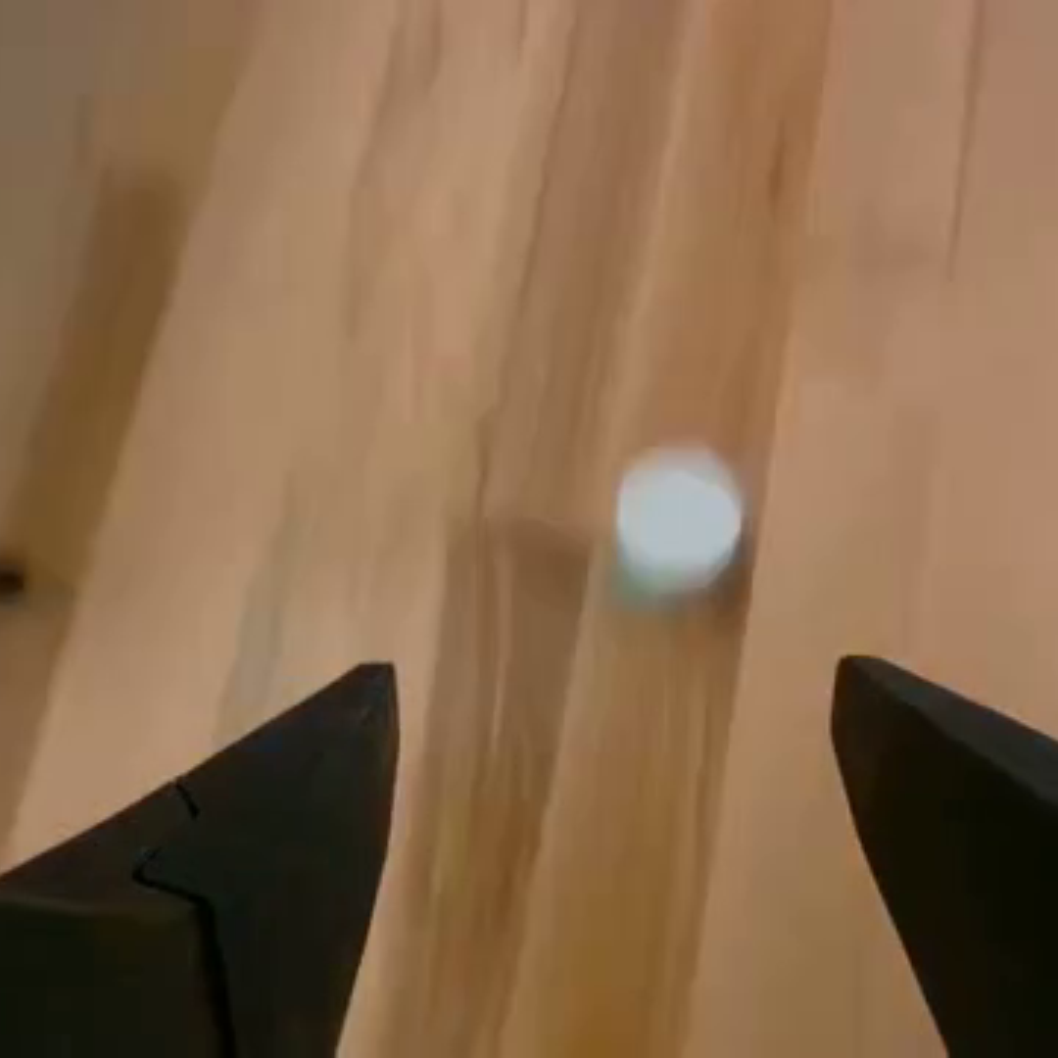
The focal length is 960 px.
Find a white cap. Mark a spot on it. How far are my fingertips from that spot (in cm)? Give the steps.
Where the fingertips would meet: at (615, 704), depth ≈ 11.0 cm
White cap: at (677, 504), depth ≈ 19.8 cm
Forward = object depth - fingertip depth = 19.8 - 11.0 = 8.8 cm
Right of the fingertips ≈ 2.1 cm
Down from the fingertips ≈ -2.6 cm
Total distance = √(forward² + right² + down²) = √(8.8² + 2.1² + (-2.6)²) = 9.4 cm
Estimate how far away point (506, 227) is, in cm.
28.0
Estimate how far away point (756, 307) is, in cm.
27.5
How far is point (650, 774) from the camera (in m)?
0.24
